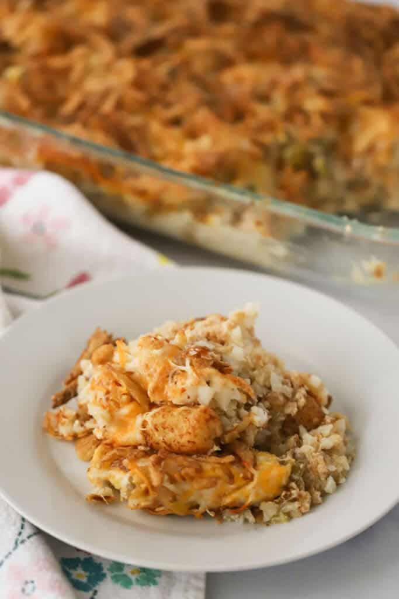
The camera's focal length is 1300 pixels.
Distance of the tater tot casserole near x=201, y=423 from the lens, in centimetres? -> 47.0 centimetres
Judging from the image, how far is pixel x=167, y=493 from the tater tot casserole near x=201, y=423, in centimetres? -> 2.8 centimetres
Distance of pixel x=245, y=348 relative to pixel x=25, y=406, in centimetres? -> 9.8 centimetres
How far away from the viewer does pixel x=25, y=406 sit, in centimetres? -> 53.3 centimetres
